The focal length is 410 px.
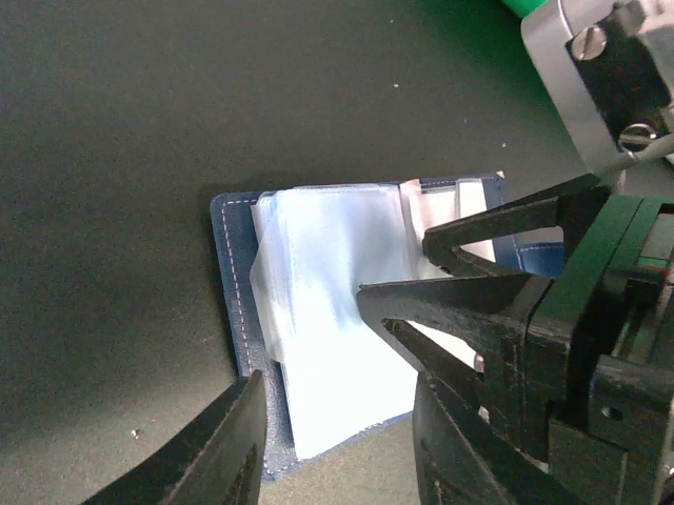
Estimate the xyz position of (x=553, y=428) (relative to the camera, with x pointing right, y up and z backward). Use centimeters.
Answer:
(4.9, -4.0, -9.3)

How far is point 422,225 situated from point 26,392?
161 mm

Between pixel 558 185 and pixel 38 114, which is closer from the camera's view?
pixel 38 114

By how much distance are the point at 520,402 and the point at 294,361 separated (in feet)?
0.265

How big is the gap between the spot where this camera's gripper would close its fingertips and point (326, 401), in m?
0.070

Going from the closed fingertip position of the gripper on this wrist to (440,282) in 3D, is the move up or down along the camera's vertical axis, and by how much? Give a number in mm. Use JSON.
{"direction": "up", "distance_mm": 25}

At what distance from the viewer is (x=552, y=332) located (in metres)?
0.089

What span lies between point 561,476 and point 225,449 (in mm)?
82

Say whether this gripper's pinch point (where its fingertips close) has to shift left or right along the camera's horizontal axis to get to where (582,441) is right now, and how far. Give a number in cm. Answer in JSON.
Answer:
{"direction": "right", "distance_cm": 5.2}

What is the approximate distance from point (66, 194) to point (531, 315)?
13.5cm

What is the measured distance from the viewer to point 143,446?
0.427ft

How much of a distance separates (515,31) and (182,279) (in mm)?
241

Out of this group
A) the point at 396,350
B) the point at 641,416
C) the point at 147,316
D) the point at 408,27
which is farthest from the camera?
the point at 408,27

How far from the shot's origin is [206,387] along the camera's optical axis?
0.142 metres

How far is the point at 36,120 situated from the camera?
123 millimetres

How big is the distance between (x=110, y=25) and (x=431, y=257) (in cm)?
15.2

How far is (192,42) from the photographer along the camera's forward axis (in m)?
0.148

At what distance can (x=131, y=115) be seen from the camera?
0.447ft

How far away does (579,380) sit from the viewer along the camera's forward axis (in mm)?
93

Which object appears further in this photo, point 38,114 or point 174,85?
point 174,85

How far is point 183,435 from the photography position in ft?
0.211

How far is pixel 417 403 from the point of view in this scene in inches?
3.56

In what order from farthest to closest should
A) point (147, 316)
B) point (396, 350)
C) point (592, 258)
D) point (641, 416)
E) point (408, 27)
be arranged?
point (408, 27)
point (396, 350)
point (147, 316)
point (592, 258)
point (641, 416)

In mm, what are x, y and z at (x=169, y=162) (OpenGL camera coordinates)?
(-58, 32, -141)

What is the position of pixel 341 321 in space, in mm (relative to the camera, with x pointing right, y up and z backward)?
(2, -26, -166)

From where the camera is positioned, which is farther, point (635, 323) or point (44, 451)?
point (44, 451)

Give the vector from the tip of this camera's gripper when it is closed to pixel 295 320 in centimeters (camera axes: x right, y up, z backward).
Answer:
(-1.6, 0.9, -5.9)
